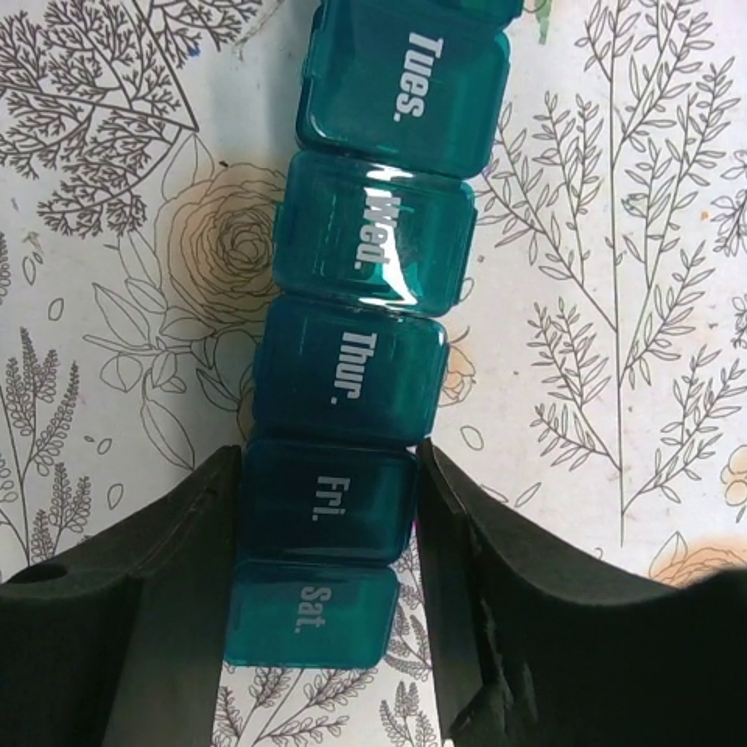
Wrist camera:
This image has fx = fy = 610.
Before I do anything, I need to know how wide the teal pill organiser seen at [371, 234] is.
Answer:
0.027 metres
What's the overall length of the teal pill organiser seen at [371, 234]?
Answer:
0.040 metres
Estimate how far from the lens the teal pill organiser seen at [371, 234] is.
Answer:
0.123 metres
